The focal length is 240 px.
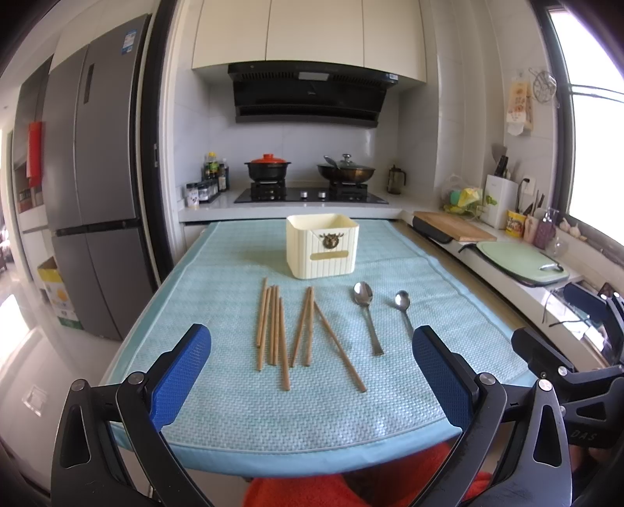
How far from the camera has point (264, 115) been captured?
48.96 inches

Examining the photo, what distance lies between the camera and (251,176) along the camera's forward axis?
47.34 inches

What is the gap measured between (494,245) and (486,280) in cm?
18.1

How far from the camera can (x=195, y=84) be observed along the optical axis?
36.71 inches

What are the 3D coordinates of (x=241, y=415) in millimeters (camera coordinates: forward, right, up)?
(251, -88, -201)

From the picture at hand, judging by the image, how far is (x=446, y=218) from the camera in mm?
891

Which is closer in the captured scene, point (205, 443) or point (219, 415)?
point (205, 443)

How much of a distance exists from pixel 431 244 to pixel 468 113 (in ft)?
2.724

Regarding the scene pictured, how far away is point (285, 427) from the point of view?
9.53 inches

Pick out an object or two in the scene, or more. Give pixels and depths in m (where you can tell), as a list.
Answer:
- smaller metal spoon (404, 308): 0.473 m
- light blue mat (234, 413): 0.253 m
- red-lidded pot (268, 168): 1.161 m
- grey fridge (98, 176)
- cream ribbed utensil holder (322, 247): 0.559 m
- larger metal spoon (363, 294): 0.501 m

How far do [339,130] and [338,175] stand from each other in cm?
48.5

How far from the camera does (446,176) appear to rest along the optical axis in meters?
1.106

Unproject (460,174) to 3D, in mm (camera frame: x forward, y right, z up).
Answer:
(1103, 841, 467)

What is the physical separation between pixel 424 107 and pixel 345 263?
1146mm

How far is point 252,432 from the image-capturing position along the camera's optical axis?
232mm

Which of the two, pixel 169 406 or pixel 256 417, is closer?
pixel 169 406

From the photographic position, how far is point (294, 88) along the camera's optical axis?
1120 mm

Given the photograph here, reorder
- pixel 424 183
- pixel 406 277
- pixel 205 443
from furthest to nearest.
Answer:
pixel 424 183, pixel 406 277, pixel 205 443
